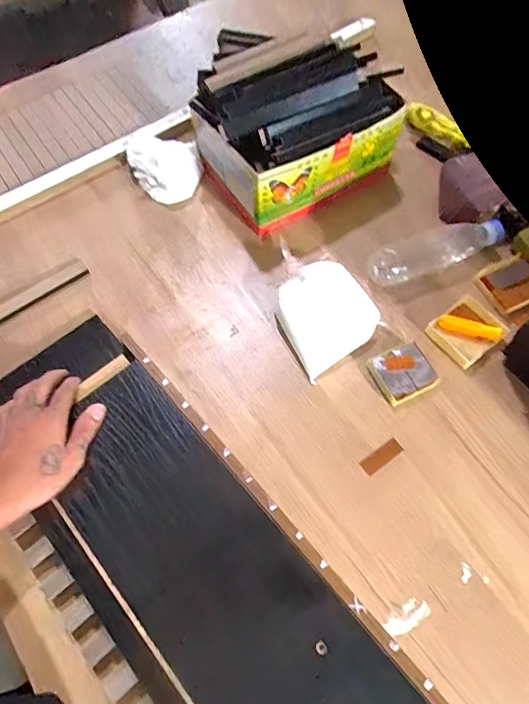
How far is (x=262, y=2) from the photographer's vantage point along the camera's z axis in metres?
0.946

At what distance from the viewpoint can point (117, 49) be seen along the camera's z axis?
836 mm

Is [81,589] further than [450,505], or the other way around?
[450,505]

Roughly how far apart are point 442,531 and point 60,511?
0.400m

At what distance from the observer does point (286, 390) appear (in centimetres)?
55.7

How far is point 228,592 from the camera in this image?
431mm

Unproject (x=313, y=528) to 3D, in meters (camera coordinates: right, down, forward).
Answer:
(0.053, 0.194, 0.499)

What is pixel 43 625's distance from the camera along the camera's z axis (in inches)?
17.41

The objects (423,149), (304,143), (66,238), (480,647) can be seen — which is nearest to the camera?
(480,647)

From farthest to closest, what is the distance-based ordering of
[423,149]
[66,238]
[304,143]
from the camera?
[423,149] > [66,238] > [304,143]

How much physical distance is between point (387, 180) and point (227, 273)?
28.2 centimetres

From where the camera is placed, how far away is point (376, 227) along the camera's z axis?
680 millimetres

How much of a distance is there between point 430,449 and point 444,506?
63 millimetres

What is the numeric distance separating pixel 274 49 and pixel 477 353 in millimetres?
501

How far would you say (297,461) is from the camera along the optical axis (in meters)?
0.528

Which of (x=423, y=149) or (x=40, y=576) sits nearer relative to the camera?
(x=40, y=576)

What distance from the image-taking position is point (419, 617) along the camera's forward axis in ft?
1.469

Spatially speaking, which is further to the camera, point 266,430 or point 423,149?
point 423,149

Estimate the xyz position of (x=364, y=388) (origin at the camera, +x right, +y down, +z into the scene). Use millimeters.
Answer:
(122, 45, 554)

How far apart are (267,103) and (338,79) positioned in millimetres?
102

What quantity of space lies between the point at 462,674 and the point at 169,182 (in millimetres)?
698

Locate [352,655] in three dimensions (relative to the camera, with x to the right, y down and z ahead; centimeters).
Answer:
(8.0, 27.4, 41.0)

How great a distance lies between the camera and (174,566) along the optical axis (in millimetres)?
449
